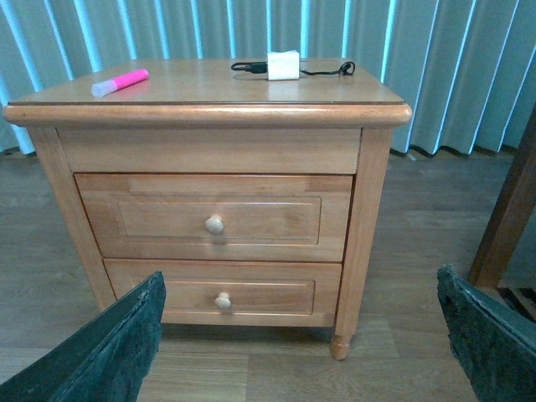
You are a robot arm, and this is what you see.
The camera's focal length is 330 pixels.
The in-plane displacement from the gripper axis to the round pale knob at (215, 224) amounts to 81 millimeters to the left and 179 millimeters down.
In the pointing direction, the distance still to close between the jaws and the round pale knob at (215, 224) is 302 millimeters.
